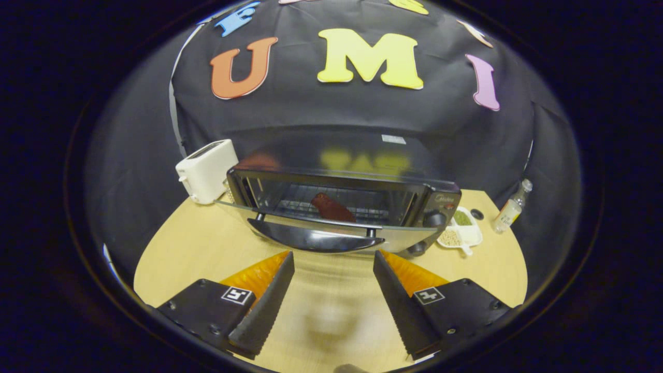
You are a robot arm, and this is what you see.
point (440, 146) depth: 52.3 cm
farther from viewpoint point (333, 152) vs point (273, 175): point (333, 152)
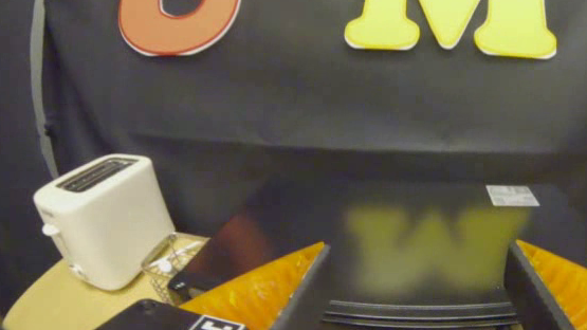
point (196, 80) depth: 56.5 cm
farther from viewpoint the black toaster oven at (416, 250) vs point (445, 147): point (445, 147)
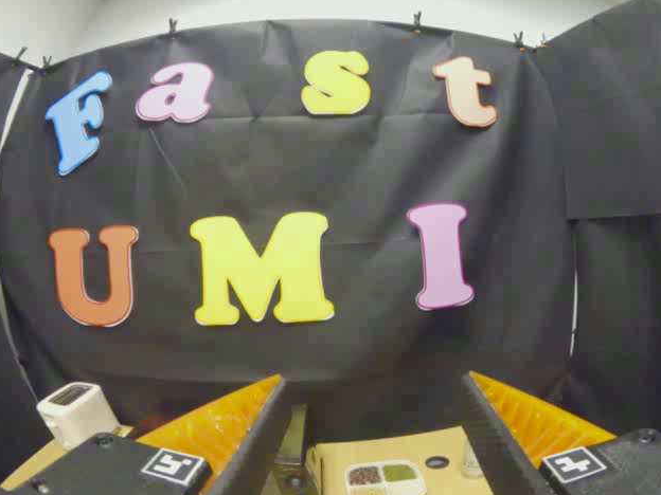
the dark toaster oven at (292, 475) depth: 40.5 cm
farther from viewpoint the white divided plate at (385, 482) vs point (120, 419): point (120, 419)
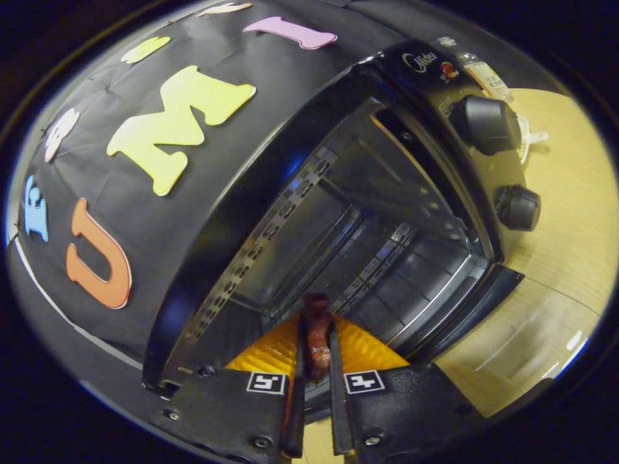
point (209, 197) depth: 41.3 cm
